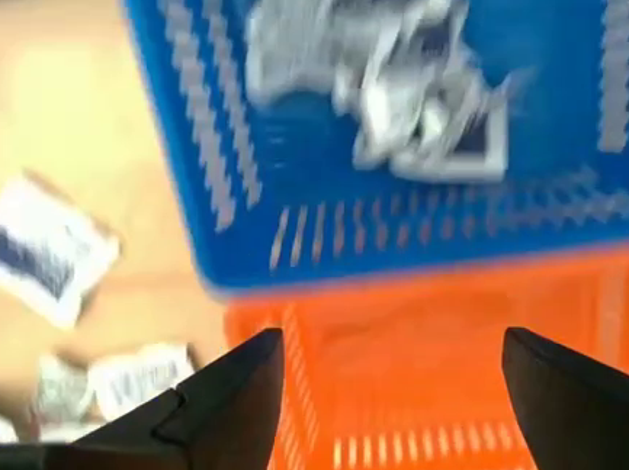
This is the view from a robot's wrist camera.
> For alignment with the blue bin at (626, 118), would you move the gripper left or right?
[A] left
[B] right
B
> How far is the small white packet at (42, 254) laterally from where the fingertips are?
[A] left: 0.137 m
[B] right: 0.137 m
A
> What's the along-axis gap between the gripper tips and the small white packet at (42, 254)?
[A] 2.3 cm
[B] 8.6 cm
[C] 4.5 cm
B
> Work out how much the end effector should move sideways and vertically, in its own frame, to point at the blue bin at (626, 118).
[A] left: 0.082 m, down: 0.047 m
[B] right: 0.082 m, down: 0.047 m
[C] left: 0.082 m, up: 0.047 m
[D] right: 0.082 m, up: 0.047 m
D
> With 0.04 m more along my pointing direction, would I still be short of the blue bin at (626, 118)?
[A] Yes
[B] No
A
